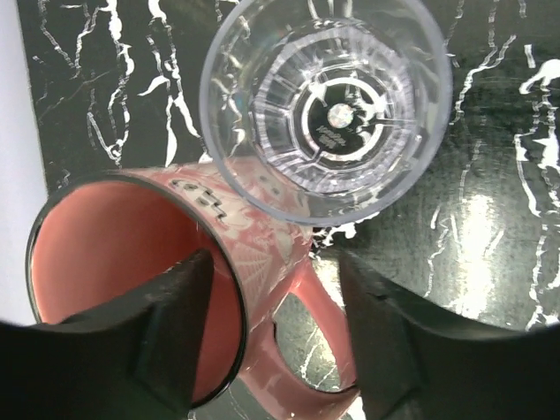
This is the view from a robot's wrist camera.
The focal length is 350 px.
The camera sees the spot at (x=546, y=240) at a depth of 17.9 cm.
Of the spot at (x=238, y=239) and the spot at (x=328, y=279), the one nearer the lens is the spot at (x=238, y=239).
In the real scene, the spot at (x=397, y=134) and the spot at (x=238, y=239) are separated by 12.3 cm, point to point.
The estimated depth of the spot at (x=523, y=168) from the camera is 17.7 cm.
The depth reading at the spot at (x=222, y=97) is 13.1 cm.
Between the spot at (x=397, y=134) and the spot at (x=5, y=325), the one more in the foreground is the spot at (x=5, y=325).
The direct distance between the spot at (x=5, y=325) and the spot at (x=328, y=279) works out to 19.1 cm.
